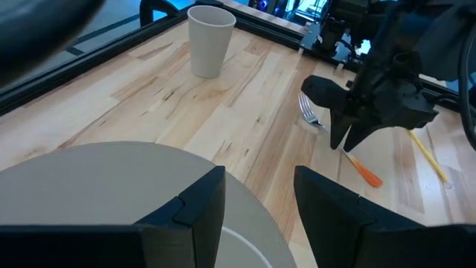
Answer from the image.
Question: In order to align with the orange handle, should the arm translate left or right?
Answer: right

Question: How far ahead along the tool axis is the orange handle from the TCP? In m, please.
Answer: 0.237

